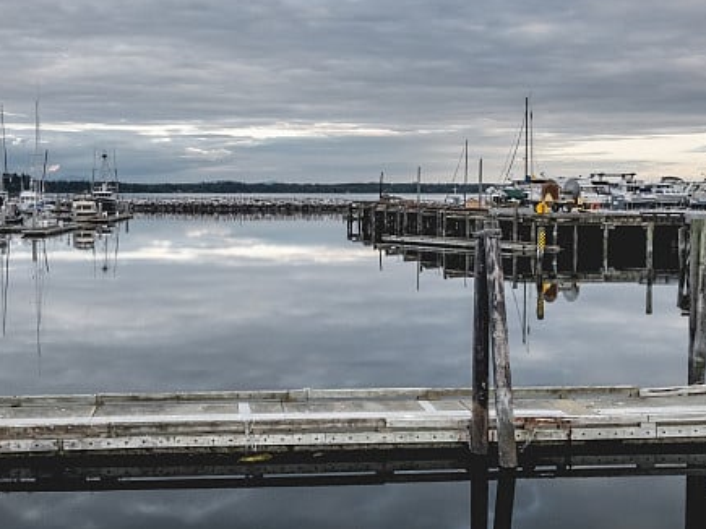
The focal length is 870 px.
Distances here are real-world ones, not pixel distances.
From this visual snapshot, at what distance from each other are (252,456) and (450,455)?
4.01 metres

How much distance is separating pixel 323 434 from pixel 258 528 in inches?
84.3

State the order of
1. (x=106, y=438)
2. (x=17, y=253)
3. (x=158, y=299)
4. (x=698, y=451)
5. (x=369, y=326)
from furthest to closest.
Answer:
(x=17, y=253)
(x=158, y=299)
(x=369, y=326)
(x=698, y=451)
(x=106, y=438)

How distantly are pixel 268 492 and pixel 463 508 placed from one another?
153 inches

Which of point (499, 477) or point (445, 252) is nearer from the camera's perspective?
point (499, 477)

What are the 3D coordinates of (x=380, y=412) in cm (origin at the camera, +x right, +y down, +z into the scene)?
(54, 301, 1794)

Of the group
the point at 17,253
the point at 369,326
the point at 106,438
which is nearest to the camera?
the point at 106,438

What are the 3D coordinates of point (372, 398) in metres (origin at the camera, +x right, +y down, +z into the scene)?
(0.41, 2.91, 19.21)

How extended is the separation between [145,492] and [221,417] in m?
2.60

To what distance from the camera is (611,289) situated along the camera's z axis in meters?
54.7

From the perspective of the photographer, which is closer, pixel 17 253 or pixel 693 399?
pixel 693 399

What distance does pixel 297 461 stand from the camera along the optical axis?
17076mm

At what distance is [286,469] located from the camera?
17.9 m

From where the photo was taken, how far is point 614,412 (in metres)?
17.8

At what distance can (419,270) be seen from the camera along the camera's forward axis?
65340mm

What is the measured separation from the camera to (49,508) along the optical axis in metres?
16.8

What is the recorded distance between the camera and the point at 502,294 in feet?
52.6

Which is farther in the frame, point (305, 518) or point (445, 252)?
point (445, 252)

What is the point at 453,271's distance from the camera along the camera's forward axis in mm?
64674

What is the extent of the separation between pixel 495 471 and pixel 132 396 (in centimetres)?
767

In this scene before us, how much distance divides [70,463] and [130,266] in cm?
5317

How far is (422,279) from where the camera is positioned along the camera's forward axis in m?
59.3

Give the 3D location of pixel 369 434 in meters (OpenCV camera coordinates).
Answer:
(0.28, 3.15, 16.43)
